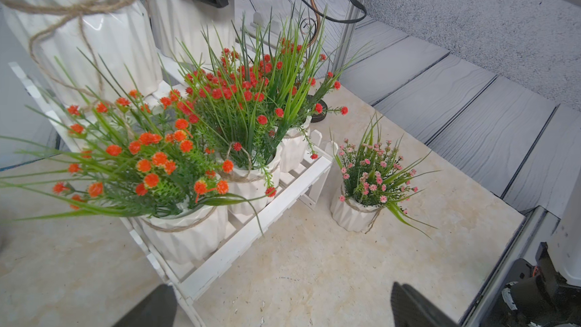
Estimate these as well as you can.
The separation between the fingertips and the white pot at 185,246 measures 0.168 metres.
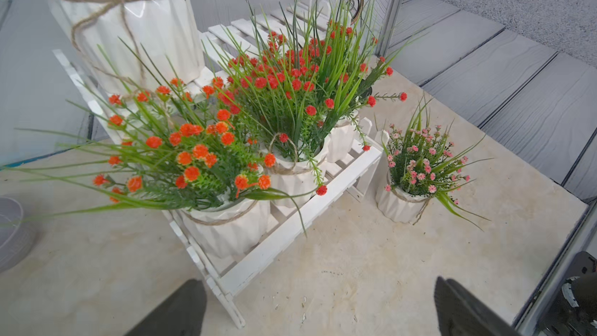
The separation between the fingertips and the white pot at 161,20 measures 0.194 metres.
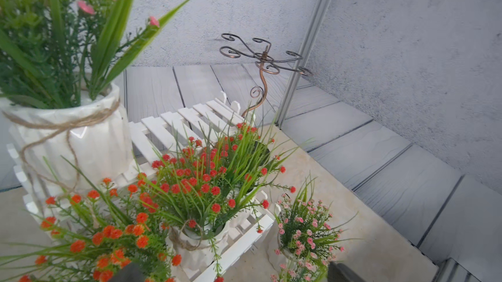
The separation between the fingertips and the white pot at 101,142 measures 0.156 metres.
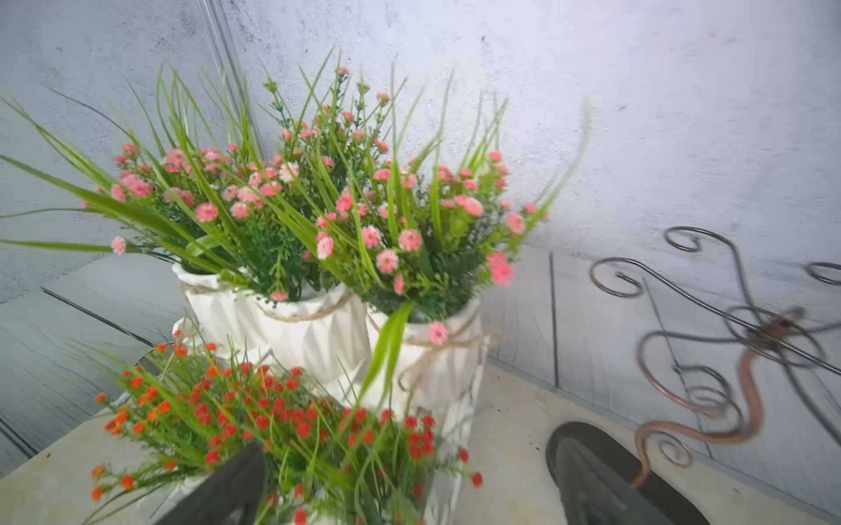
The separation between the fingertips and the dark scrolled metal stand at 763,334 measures 0.306 metres.
